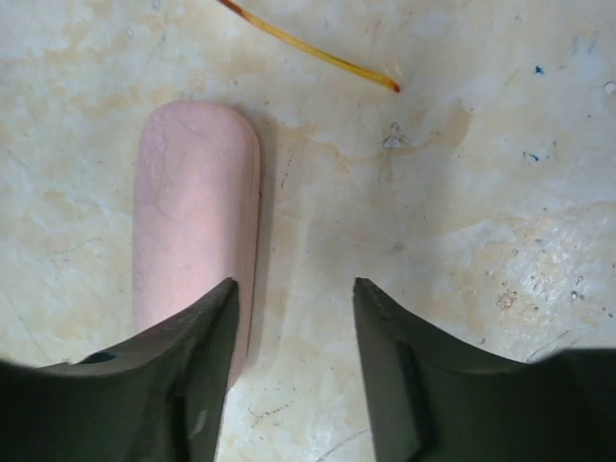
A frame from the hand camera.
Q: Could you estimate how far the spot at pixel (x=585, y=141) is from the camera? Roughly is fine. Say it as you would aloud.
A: Fifteen centimetres
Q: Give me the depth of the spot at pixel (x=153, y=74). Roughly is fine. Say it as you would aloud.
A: Twenty-two centimetres
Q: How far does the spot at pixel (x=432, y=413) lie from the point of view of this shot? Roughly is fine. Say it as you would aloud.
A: Six centimetres
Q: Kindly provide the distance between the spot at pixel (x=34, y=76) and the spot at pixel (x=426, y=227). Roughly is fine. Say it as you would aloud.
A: Twenty-seven centimetres
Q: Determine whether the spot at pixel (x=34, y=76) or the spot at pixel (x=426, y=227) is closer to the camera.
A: The spot at pixel (x=426, y=227)
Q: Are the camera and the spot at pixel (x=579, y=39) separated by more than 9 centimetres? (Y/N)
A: Y
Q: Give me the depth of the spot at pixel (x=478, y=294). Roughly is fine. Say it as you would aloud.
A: Seventeen centimetres
